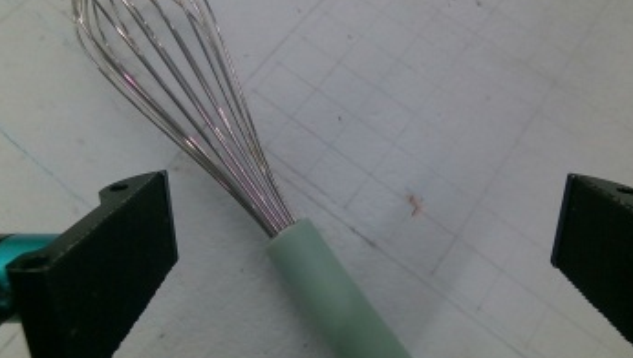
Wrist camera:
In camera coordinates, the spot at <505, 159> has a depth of 19 cm.
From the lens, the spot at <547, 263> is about 18 cm away.
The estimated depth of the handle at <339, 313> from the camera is 15 cm.
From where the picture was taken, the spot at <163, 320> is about 17 cm away.
